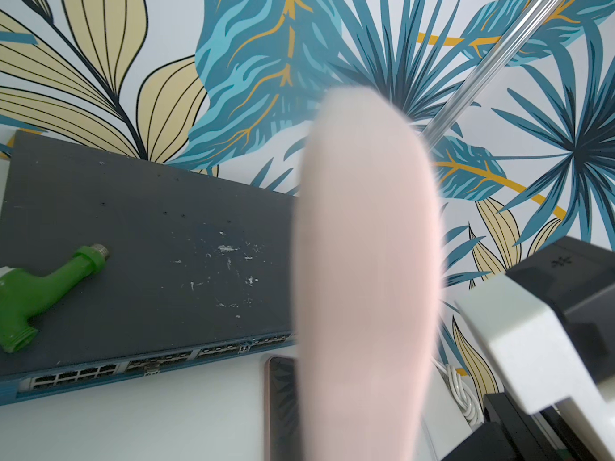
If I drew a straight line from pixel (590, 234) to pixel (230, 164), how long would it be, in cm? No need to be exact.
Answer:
66
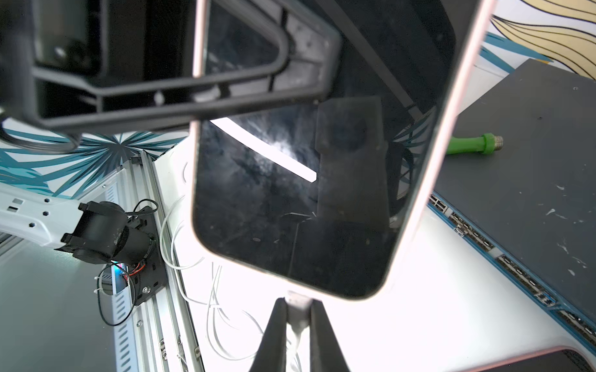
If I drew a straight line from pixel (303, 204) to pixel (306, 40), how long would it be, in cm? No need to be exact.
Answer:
5
